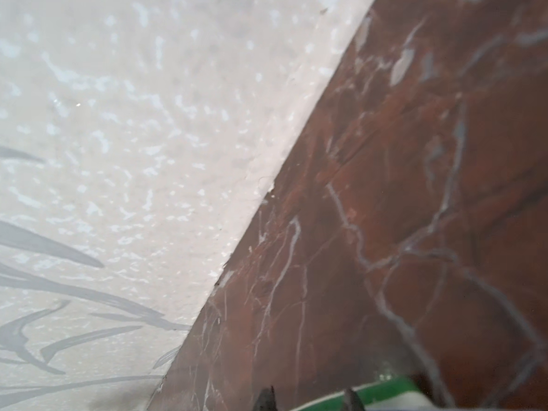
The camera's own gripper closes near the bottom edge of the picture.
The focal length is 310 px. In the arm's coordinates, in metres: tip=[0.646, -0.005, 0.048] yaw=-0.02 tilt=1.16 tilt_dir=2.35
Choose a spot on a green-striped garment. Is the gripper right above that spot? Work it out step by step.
Green-striped garment: pixel (379, 389)
Spot straight below the gripper: (375, 390)
Error right in the picture ≈ 0.008 m
Error up in the picture ≈ 0.002 m
Picture right, in the arm's axes = (cos(yaw), sin(yaw)) = (cos(-0.02), sin(-0.02)) = (1.000, -0.020)
Picture up, in the arm's axes = (-sin(yaw), cos(yaw)) = (0.020, 1.000)
Move = error right × picture right + error up × picture up = 0.008 × (1.000, -0.020) + 0.002 × (0.020, 1.000) = (0.008, 0.002) m
Target = tip + move = (0.646, -0.005) + (0.008, 0.002) = (0.654, -0.003) m
Length of the move = √(0.008² + 0.002²) = 0.008 m
Lined up (within 0.02 m)? 0.008 < 0.02, so yes
